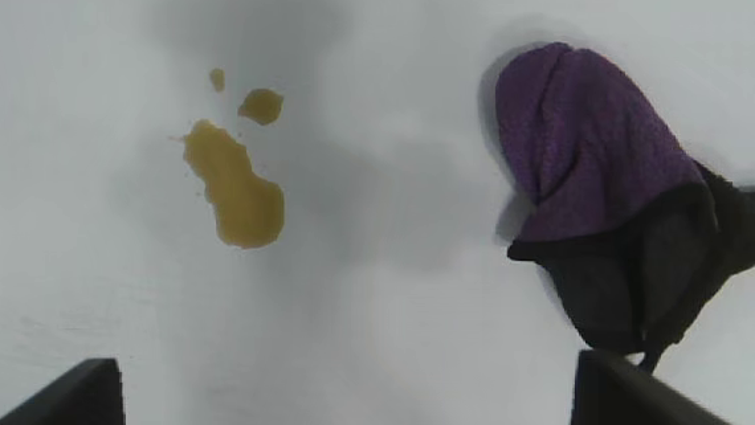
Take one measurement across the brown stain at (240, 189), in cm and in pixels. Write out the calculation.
Physical span ≈ 7.3 cm
Endpoints: (210, 120), (264, 245)
Span in the image = √((264 − 210)² + (245 − 120)²) = 136 px
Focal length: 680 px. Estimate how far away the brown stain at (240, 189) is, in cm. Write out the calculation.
Depth = focal length × physical span ÷ span in the image = 680 × 7.3 ÷ 136 = 36.5 cm
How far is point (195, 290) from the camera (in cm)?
35.6
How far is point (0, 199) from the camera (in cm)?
40.3
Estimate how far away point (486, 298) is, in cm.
30.3
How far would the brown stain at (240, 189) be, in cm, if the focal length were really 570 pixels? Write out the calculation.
Depth = focal length × physical span ÷ span in the image = 570 × 7.3 ÷ 136 = 30.6 cm
